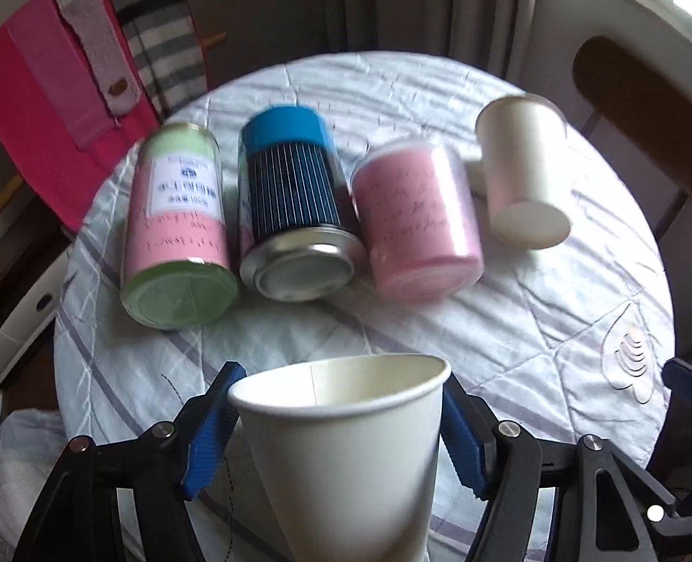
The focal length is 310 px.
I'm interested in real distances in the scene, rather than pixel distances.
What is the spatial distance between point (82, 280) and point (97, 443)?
5.49 inches

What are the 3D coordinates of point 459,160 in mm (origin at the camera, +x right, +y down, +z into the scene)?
(63, -67, 156)

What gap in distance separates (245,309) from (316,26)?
1381 millimetres

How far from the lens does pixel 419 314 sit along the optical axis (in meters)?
0.169

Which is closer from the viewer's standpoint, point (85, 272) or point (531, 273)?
point (531, 273)

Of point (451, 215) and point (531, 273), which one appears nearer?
point (451, 215)

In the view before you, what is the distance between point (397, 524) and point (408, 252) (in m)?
0.108

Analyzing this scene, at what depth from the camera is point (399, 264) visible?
0.138 meters

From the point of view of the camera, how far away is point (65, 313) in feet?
0.605

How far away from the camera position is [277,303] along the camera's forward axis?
0.179 meters

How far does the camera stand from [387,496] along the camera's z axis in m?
0.071

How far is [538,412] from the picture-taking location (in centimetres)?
13.6

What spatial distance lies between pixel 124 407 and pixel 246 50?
135.7cm

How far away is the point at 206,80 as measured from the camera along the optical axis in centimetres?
76.9

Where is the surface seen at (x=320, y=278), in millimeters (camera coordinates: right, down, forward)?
(-13, -1, 157)

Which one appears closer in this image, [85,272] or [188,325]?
[188,325]

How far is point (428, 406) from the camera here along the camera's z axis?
0.078 meters

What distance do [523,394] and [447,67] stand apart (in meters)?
0.364

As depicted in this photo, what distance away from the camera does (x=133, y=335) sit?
172mm

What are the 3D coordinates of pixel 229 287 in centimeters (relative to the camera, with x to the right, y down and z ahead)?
(-6.0, 0.3, 15.5)

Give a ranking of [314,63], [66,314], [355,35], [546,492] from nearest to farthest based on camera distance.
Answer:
[546,492], [66,314], [314,63], [355,35]

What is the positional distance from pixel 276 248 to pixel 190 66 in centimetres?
95.0

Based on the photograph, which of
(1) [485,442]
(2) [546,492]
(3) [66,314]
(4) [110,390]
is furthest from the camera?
(3) [66,314]
